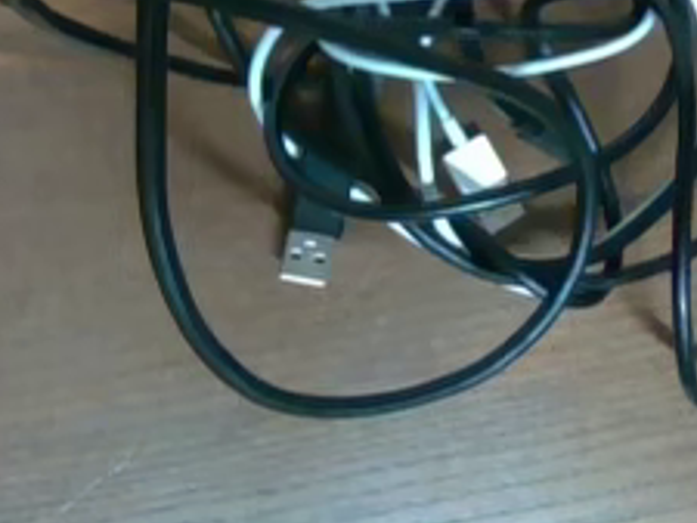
<question>Can you measure the silver plug near (308,258) to point (10,128) (millimeters)?</question>
<answer>Somewhere around 80 mm.</answer>
<question>Is point (206,202) nearer the camera than point (515,341) is?</question>
<answer>Nope</answer>
<question>Less than 200 mm from the camera: is that where point (10,128) is?</question>
<answer>Nope</answer>
<question>Guess how far the silver plug near (308,258) is from the lens. Use millimeters.</question>
<answer>Looks like 271 mm.</answer>
